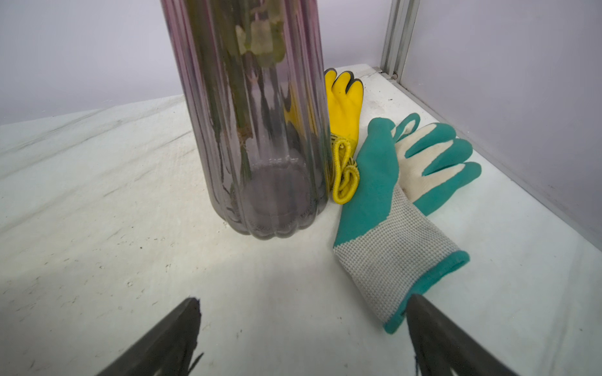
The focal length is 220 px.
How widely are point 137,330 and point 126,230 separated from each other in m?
0.085

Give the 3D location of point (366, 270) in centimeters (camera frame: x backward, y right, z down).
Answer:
(-14.1, 4.2, 4.9)

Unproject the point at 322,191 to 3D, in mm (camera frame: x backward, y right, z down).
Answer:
(-161, 16, 3)

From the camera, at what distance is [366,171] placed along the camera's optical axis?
18.0cm

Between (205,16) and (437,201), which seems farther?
(437,201)

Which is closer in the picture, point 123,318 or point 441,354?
point 441,354

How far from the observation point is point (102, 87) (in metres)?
0.330

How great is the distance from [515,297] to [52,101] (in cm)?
57.8

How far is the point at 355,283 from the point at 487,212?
13.6 cm

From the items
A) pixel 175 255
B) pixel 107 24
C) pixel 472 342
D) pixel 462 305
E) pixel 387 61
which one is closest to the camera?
pixel 472 342

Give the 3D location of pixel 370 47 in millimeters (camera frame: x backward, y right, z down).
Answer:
(-398, 129, -243)

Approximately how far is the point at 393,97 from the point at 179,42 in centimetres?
30.6

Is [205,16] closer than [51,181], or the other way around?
[205,16]

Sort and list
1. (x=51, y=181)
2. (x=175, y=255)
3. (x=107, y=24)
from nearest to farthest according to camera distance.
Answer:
(x=175, y=255)
(x=51, y=181)
(x=107, y=24)

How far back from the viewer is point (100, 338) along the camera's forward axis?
5.38 inches

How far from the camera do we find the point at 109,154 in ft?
0.847

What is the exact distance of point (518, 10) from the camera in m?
0.216

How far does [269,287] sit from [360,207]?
0.084 metres

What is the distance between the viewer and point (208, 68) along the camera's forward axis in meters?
0.100

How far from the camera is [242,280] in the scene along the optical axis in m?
0.156

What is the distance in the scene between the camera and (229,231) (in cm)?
18.3

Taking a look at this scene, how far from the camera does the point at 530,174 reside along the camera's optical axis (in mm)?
222

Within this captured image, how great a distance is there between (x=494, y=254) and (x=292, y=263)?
14.9 centimetres
